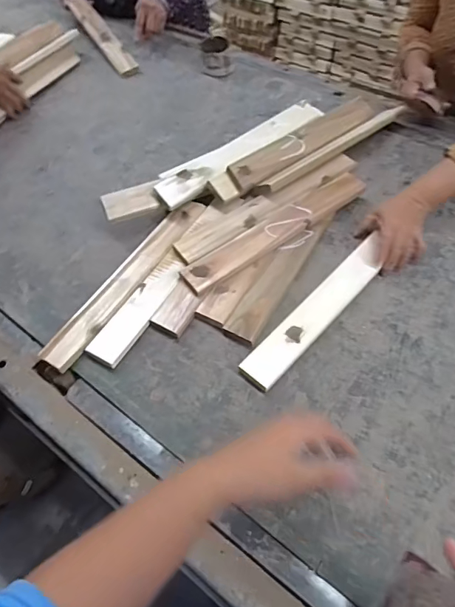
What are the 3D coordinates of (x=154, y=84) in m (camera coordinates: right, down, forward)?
(-0.178, -0.535, 1.073)

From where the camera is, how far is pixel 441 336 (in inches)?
24.52

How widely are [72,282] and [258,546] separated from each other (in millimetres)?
481

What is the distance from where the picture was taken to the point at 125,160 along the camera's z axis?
0.905 metres

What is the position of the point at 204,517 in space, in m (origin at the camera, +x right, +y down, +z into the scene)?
(-0.020, 0.180, 0.369)

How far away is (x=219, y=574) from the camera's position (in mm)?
471

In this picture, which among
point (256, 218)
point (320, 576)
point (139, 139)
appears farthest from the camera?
point (139, 139)

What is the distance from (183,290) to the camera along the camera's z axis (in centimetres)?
66.8

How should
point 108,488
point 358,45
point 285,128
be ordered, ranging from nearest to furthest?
point 108,488, point 285,128, point 358,45

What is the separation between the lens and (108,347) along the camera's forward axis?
0.620 metres

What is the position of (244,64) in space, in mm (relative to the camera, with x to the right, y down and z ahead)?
(42, -573, 1054)

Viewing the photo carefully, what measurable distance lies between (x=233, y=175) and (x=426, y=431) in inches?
19.18

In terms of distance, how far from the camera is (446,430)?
55.0cm

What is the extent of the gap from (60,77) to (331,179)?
78.5 cm

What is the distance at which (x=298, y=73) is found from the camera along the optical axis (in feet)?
3.397

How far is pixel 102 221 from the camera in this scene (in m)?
0.772

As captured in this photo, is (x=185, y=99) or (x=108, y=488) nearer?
(x=108, y=488)

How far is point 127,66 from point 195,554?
1.075 m

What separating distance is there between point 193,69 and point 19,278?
0.697 meters

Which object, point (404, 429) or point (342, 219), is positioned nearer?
point (404, 429)

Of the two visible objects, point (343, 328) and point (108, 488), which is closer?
point (108, 488)

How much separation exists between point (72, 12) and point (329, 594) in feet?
4.691

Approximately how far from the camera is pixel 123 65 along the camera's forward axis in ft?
3.568
